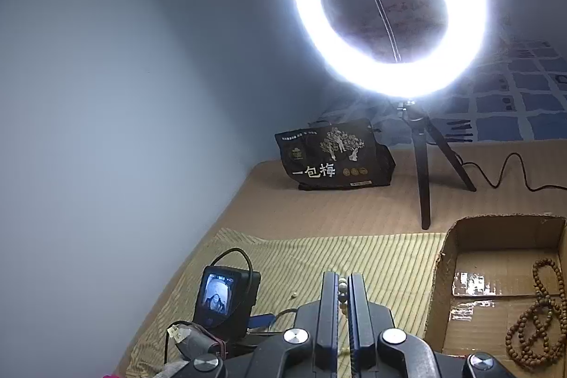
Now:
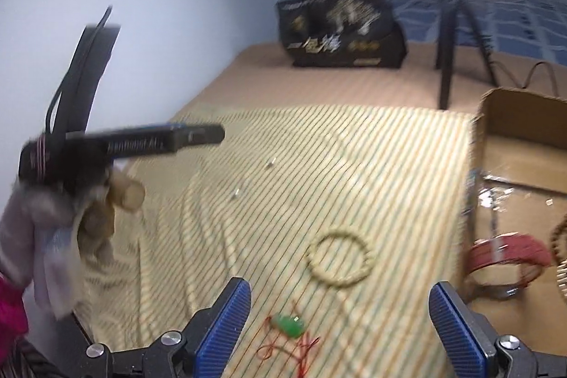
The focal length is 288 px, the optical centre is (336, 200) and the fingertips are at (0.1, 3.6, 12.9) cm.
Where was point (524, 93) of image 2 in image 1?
[483, 217]
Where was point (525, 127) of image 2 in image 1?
[489, 240]
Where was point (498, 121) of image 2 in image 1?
[466, 241]
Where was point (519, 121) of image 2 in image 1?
[482, 237]
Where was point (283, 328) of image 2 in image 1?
out of view
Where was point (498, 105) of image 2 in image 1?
[463, 230]
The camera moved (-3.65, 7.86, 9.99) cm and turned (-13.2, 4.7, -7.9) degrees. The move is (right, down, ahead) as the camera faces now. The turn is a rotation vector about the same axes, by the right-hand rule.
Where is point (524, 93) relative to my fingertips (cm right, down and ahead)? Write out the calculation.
Match in image 1: (483, 217)
Lens distortion: too large to triangulate
Estimated depth ≈ 23.5 cm
Right of the camera ≈ 19.4 cm
Down from the camera ≈ -10.9 cm
From the fingertips = (right, down, depth) - fingertips = (19.4, -10.9, 23.5) - (0.1, 3.6, 12.9) = (19.3, -14.5, 10.6) cm
Between the fingers? no
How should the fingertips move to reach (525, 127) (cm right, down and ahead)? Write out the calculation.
Match in image 1: (489, 240)
Lens distortion: too large to triangulate
Estimated depth ≈ 25.7 cm
Right of the camera ≈ 20.6 cm
Down from the camera ≈ -7.9 cm
From the fingertips = (right, down, depth) - fingertips = (20.6, -7.9, 25.7) - (0.1, 3.6, 12.9) = (20.5, -11.5, 12.8) cm
Between the fingers? no
